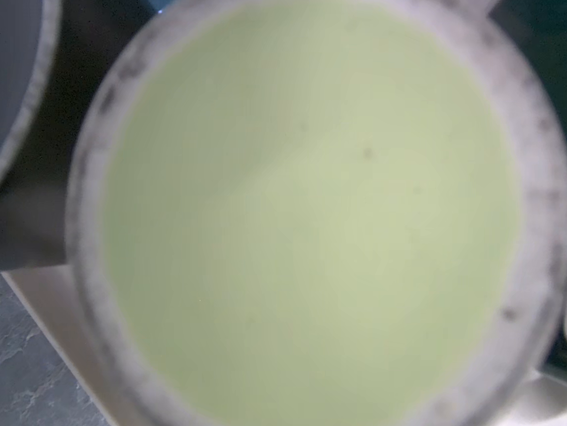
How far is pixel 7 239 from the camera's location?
64mm

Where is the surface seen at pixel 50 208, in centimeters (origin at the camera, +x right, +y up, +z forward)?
(-4.3, 0.1, 6.5)

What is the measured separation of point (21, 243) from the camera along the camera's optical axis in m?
0.067

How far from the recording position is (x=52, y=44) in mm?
53

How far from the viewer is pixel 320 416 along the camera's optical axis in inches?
1.43

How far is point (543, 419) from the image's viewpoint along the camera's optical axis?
0.392ft

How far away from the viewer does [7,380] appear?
0.545ft

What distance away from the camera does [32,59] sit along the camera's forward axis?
0.054 meters

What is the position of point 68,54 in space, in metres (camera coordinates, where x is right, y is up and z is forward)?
(-0.034, 0.024, 0.056)

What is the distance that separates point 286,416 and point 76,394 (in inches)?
6.47

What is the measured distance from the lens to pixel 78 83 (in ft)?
0.192

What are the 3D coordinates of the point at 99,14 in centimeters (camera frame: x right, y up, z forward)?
(-3.3, 3.3, 6.2)

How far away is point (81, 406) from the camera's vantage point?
15.8 centimetres
